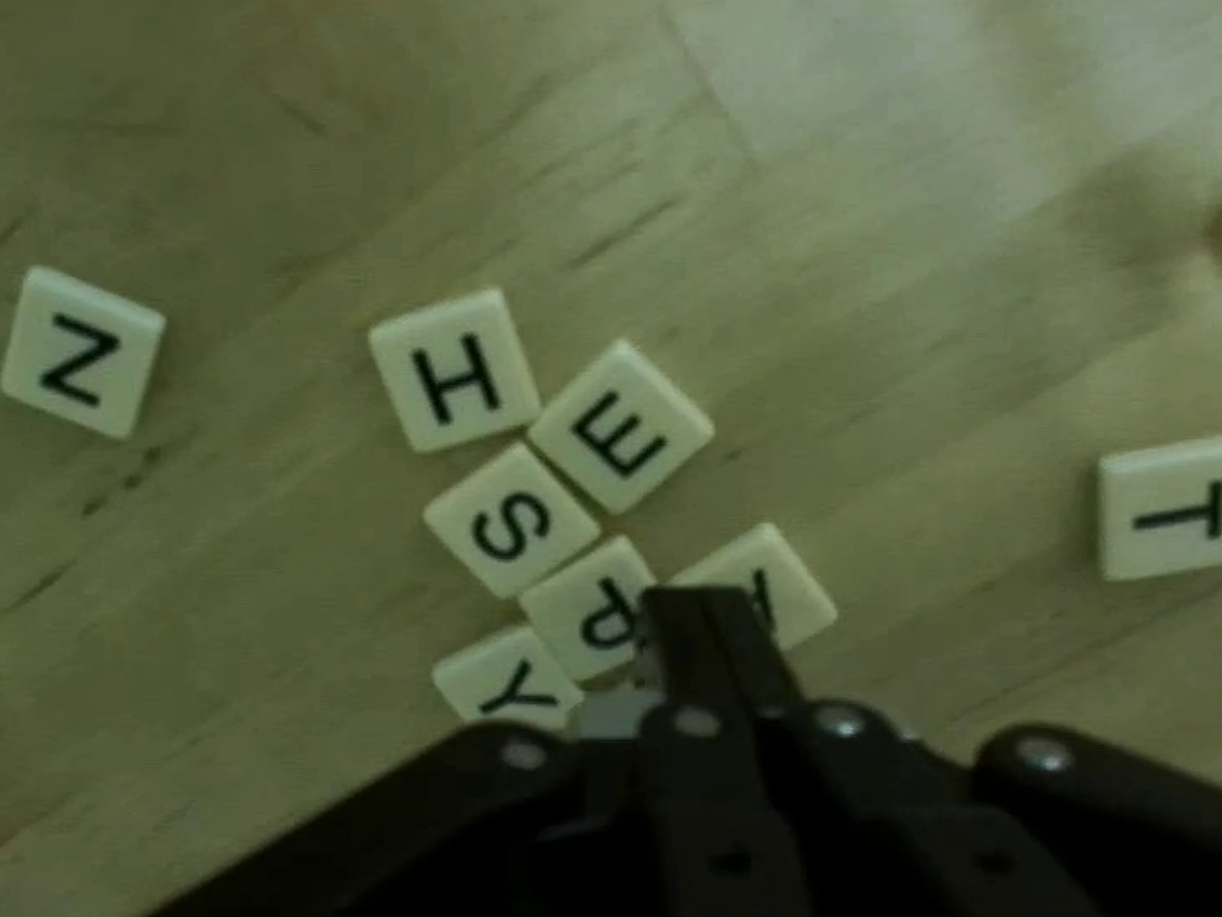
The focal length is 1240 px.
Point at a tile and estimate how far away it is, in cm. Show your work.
Location: (625, 429)
Opposite edges: (571, 480), (669, 382)
Apparent size = √((669 − 571)² + (480 − 382)²) = 139 px
Physical size ≈ 1.9 cm
Distance from the camera = focal length × physical size / apparent size = 1240 × 1.9 / 139 = 16.9 cm
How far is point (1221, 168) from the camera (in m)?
0.150
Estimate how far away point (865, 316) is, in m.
0.162
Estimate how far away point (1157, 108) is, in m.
0.147
